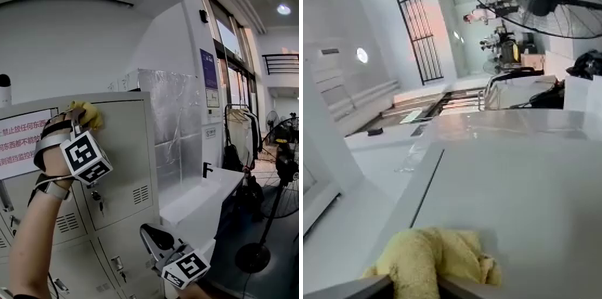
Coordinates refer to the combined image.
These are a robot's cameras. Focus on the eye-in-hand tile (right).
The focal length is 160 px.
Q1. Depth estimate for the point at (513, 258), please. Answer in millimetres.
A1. 120 mm

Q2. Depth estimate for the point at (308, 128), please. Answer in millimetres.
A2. 710 mm

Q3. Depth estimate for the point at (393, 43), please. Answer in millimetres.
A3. 5296 mm

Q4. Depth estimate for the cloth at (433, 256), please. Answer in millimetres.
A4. 92 mm

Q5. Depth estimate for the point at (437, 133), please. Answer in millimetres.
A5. 557 mm

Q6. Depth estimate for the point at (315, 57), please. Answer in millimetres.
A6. 3122 mm

